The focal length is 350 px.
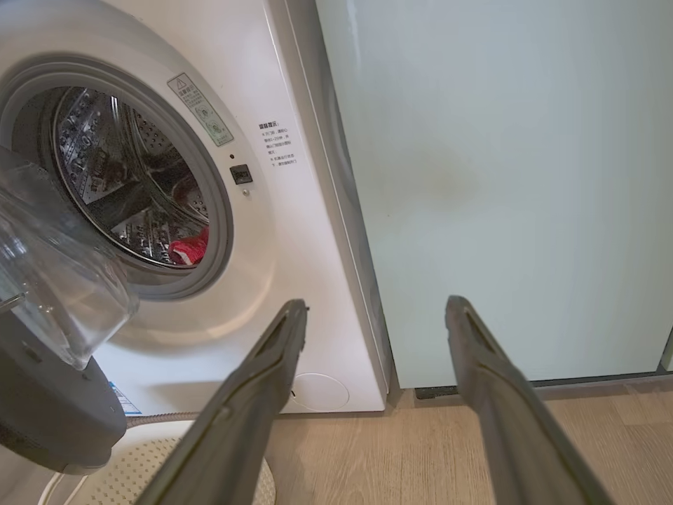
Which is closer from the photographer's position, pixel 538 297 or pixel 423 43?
pixel 423 43

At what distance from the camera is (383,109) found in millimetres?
350

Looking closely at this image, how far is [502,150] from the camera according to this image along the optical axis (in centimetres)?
35.0

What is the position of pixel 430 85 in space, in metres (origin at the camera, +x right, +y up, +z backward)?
(0.094, 0.167, -0.331)

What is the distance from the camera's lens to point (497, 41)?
30.2cm

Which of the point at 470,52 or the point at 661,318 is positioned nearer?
the point at 470,52

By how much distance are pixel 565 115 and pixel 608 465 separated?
0.508 m

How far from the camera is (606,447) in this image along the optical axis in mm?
476

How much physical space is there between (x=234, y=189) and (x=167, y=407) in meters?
0.524

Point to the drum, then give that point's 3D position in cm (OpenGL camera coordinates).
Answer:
(114, 175), at (-45.2, 15.7, -73.9)

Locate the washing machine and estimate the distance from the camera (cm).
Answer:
[289, 211], 42.3 cm

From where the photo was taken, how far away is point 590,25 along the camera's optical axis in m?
0.281

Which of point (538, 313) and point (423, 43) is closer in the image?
point (423, 43)

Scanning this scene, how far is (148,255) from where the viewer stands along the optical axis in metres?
0.653

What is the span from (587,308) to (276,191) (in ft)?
1.451

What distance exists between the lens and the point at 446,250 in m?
0.422

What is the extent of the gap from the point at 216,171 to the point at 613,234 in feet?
1.607

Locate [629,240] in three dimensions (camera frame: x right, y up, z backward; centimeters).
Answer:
(35.7, 1.5, -37.6)

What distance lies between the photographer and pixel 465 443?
0.544m
